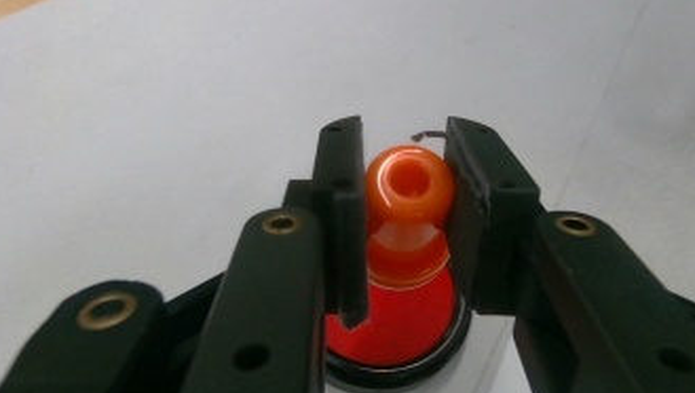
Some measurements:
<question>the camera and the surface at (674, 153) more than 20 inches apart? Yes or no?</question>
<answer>no</answer>
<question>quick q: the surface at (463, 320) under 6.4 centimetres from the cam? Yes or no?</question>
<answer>no</answer>
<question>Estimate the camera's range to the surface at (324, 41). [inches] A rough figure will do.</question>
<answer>Close to 11 inches.</answer>
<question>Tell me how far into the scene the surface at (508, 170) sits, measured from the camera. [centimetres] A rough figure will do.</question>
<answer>It's about 8 centimetres away.</answer>
